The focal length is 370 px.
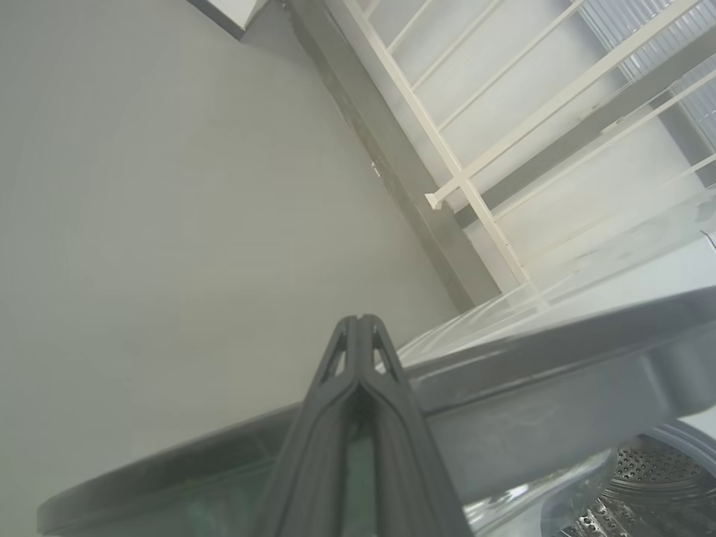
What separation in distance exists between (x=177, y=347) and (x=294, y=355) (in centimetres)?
22.4

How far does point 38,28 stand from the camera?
2.463 feet

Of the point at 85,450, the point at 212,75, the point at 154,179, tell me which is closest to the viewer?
the point at 85,450

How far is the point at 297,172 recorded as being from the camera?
1.038 meters

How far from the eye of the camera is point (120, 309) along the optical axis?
59.6 cm

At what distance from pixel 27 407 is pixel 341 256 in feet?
2.195

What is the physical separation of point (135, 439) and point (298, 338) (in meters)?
0.335

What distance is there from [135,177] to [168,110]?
0.804ft

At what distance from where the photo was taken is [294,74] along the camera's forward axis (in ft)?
4.336

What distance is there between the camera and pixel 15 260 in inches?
21.21

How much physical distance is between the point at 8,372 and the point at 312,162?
856 millimetres

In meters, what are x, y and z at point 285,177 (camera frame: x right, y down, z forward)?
(-0.199, -0.248, 0.994)

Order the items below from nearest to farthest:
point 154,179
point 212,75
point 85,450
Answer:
point 85,450
point 154,179
point 212,75

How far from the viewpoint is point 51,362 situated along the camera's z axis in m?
0.509

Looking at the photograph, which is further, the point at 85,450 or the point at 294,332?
the point at 294,332

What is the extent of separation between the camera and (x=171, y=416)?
564 millimetres

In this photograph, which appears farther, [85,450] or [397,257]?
[397,257]

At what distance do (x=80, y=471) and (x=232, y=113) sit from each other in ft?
2.838

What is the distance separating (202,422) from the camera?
0.588 m

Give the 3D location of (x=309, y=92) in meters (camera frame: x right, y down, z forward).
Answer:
(-0.179, -0.649, 1.317)

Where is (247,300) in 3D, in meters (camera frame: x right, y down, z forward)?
(-0.224, 0.068, 0.745)

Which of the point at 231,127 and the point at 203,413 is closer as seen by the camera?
the point at 203,413

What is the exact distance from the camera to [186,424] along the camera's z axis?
1.881ft
